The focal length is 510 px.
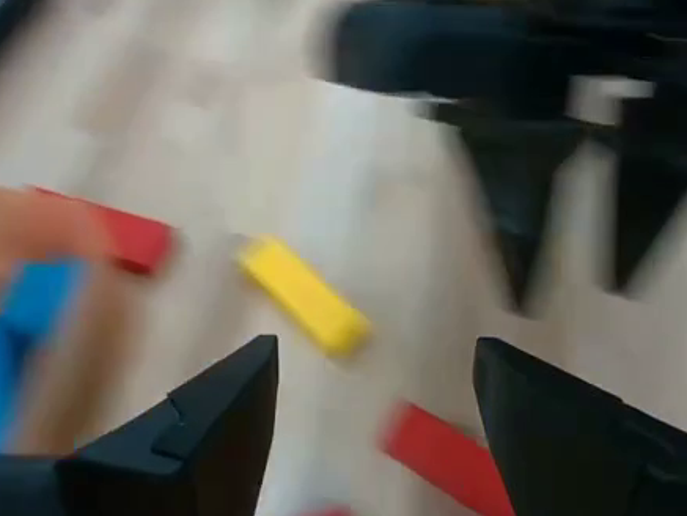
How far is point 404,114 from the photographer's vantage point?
35.9 cm

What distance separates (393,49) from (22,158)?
11.57 inches

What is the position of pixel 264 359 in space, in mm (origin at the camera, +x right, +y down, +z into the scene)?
(-14, 18, 89)

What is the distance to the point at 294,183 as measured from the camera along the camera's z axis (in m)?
0.321

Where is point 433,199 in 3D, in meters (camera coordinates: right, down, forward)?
(0.056, -0.037, 0.325)

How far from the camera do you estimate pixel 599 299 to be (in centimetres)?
29.8

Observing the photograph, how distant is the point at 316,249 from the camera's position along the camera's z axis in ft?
0.980

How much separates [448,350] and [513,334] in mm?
39

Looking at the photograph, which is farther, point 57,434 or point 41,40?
point 41,40

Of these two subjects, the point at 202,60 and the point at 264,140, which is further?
the point at 202,60

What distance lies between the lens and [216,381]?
0.079m

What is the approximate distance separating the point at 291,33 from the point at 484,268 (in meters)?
0.234

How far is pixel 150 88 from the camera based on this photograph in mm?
351

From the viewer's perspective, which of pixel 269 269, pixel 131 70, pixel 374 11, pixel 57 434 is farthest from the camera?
pixel 131 70

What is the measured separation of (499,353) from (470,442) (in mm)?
163

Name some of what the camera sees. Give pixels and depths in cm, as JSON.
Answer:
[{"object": "yellow block", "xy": [301, 296], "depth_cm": 26.7}, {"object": "red block", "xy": [453, 464], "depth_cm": 23.2}]

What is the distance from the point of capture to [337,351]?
26.3 centimetres

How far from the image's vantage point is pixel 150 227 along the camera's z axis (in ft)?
0.924
